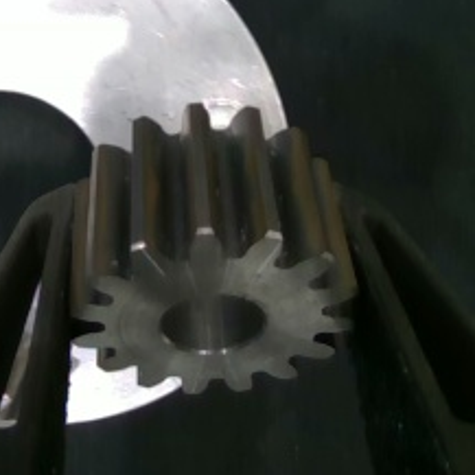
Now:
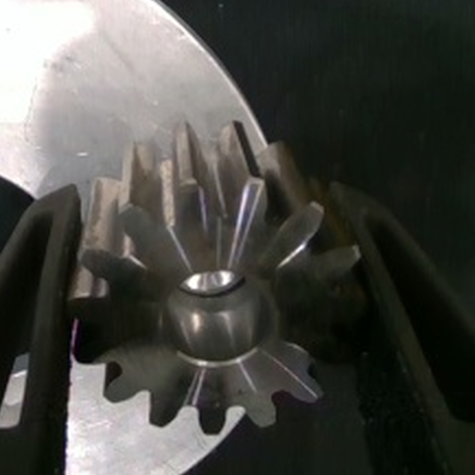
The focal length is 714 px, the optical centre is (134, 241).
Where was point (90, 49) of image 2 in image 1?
out of view
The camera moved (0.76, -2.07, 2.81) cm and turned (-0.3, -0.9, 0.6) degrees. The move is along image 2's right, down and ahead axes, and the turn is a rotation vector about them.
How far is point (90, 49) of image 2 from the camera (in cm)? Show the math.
Same point in image 1: out of view, so can't triangulate
Depth by eye ≈ 13.1 cm
